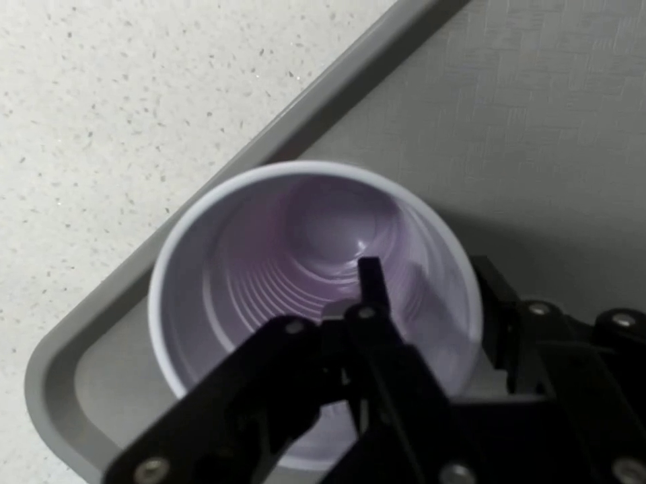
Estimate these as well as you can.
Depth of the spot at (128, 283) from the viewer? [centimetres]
25.3 centimetres

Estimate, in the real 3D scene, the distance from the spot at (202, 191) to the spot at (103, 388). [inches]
5.5 inches

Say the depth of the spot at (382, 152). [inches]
9.4 inches

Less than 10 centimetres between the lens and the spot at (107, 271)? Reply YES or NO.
NO

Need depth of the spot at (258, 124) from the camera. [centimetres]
24.2 centimetres

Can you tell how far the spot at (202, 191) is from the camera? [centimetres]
24.2 centimetres

